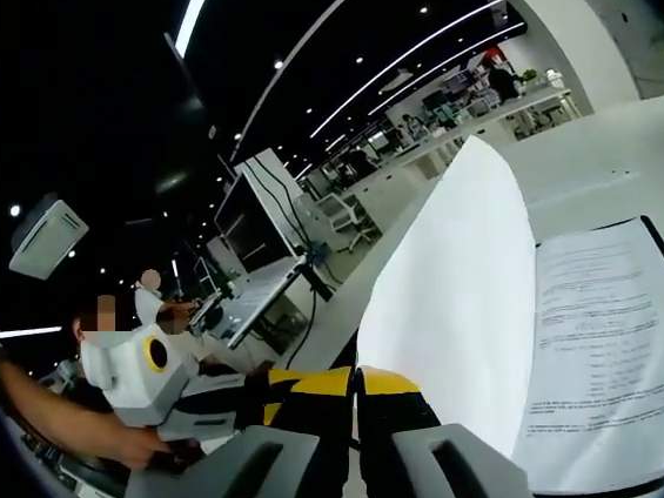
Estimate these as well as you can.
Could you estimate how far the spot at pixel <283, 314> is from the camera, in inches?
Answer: around 81.6 inches
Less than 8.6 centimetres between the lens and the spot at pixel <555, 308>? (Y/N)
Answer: N
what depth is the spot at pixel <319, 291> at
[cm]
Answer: around 75.1 centimetres
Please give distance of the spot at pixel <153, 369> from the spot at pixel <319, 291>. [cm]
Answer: around 62.6 centimetres
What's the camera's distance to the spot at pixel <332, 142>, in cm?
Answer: around 560.6 centimetres
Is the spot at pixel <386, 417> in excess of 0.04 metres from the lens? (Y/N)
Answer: Y
